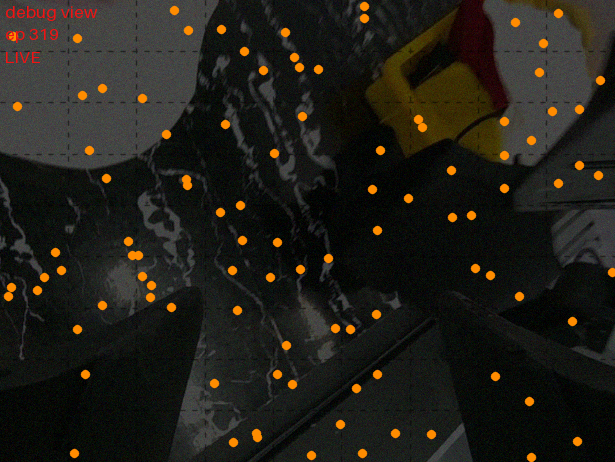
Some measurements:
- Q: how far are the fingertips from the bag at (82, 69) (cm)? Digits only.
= 20.2
